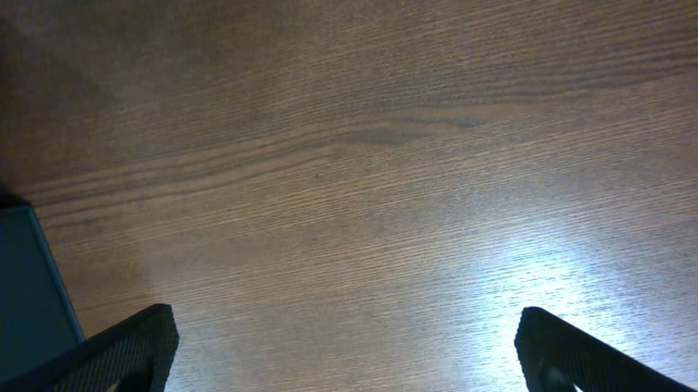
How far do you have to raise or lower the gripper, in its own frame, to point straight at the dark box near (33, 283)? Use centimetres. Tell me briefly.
You'd move 9.4 cm down.

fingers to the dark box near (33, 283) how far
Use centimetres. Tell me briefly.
It measures 27.9 cm.

